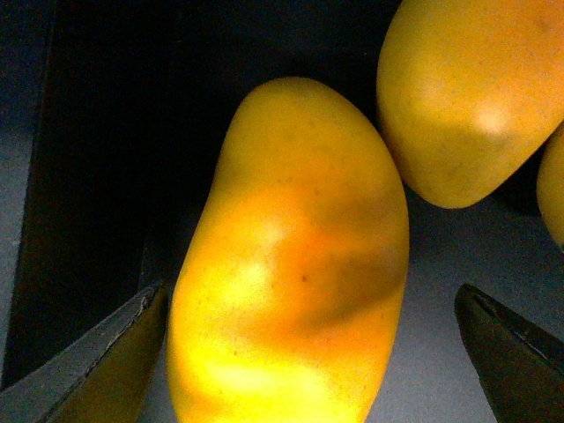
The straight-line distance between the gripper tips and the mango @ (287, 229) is 1.2in.
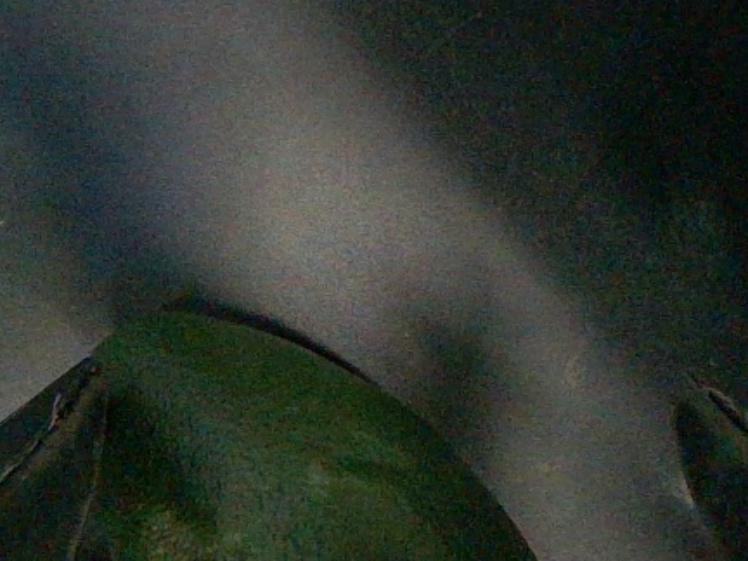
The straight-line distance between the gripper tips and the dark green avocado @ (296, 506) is 0.9in.
